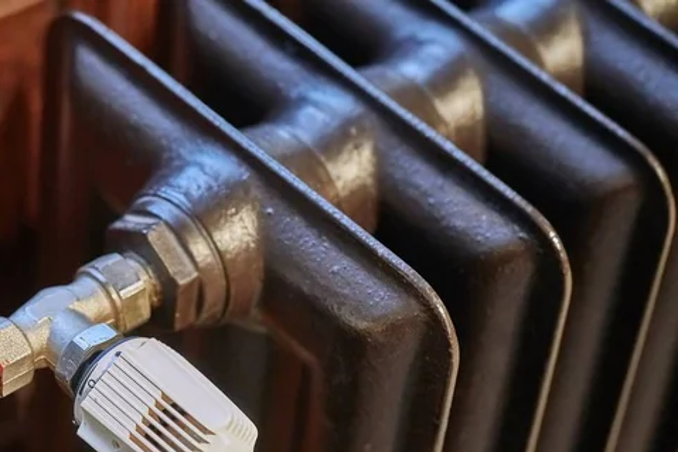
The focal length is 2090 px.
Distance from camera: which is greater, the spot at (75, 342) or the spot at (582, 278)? the spot at (582, 278)
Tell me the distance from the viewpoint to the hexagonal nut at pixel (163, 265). ~856 mm
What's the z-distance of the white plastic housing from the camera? ~768 mm
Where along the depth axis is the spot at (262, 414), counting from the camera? ~913 mm
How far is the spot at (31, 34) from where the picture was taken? ~970 mm
